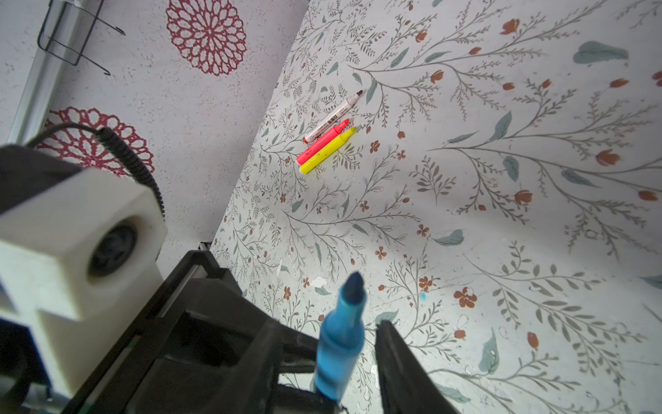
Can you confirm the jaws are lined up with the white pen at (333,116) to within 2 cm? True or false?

False

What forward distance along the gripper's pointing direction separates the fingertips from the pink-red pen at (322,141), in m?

0.325 m

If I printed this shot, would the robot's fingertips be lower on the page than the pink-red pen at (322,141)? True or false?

True

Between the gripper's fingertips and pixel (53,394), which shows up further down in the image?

Pixel (53,394)

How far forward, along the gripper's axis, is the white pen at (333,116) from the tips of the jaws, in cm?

33.6 cm

